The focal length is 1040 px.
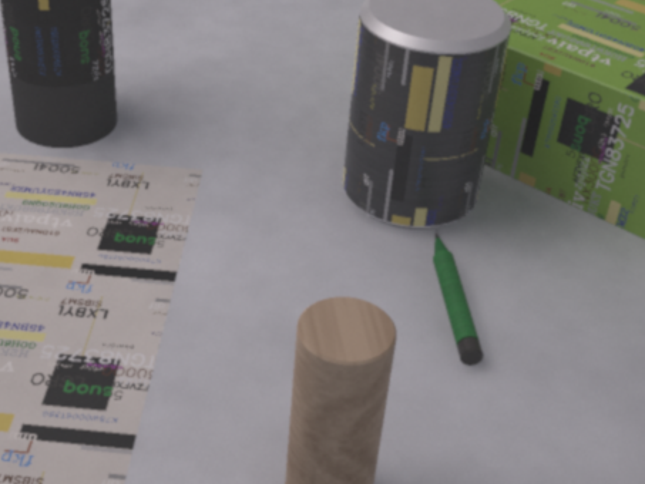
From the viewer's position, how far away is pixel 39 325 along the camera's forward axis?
47.1 cm

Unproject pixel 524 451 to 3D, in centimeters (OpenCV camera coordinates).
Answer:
(8.3, 8.6, 43.4)

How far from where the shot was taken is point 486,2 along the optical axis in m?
0.52

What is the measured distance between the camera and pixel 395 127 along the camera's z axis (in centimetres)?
51.1

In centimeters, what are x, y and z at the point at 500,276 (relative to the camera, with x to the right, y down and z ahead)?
(8.9, 1.7, 52.4)

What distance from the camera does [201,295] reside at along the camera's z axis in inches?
19.52

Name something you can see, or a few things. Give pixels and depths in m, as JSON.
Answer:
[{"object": "pen", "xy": [456, 305], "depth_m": 0.488}, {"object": "can", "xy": [423, 101], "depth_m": 0.498}, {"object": "cylinder", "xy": [338, 410], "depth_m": 0.355}]

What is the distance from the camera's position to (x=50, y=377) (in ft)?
1.46

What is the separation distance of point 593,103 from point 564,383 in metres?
0.15

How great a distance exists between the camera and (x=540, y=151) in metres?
0.57

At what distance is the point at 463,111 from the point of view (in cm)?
50.5

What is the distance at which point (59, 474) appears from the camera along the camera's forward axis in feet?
1.33
